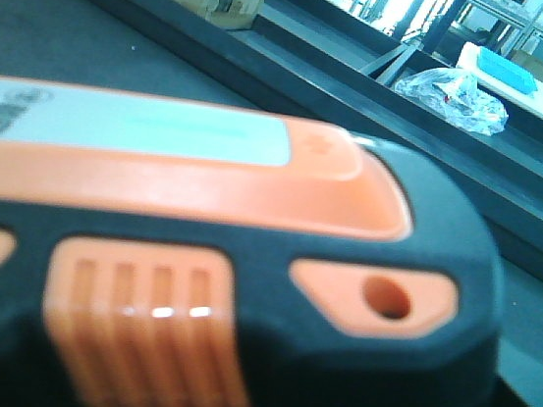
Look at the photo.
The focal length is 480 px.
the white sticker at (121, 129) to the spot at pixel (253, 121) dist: 2.3 centimetres
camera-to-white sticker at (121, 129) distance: 7.7 centimetres
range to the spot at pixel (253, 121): 8.7 centimetres
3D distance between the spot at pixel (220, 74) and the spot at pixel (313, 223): 74.8 centimetres
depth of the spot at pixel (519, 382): 7.6 centimetres
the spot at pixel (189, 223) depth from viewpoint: 6.4 centimetres
